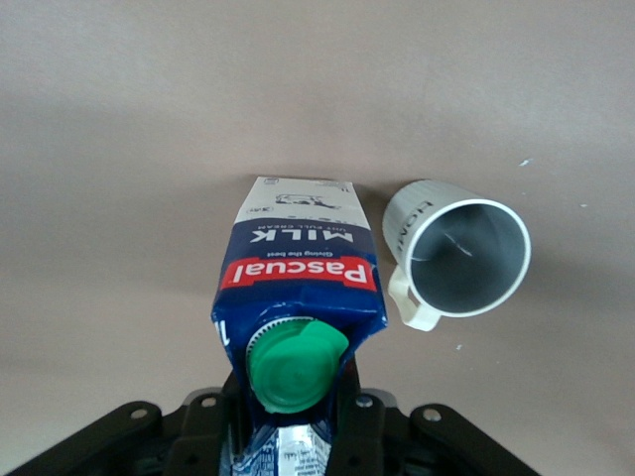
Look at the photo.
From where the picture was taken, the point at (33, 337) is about fourteen inches away.
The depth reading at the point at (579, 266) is fourteen inches.
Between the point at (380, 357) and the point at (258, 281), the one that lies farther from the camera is the point at (380, 357).
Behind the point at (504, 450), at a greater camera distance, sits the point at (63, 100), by eight inches.
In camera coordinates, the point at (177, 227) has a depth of thirteen inches.
